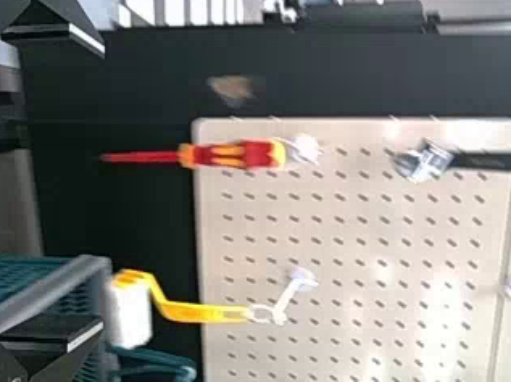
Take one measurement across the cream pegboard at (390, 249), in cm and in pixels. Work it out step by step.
Real span ≈ 39.4 cm
Edge pixels: (200, 249), (503, 249)
Span in pixels = 503 − 200 = 303 px
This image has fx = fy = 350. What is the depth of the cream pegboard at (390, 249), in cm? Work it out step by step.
Distance = focal length × real span / span in pixels = 350 × 39.4 / 303 = 45.5 cm
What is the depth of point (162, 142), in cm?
49.3
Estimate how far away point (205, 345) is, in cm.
49.5
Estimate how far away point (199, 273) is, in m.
0.512
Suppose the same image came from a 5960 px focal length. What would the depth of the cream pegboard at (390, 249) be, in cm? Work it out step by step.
Distance = focal length × real span / span in pixels = 5960 × 39.4 / 303 = 775.0 cm
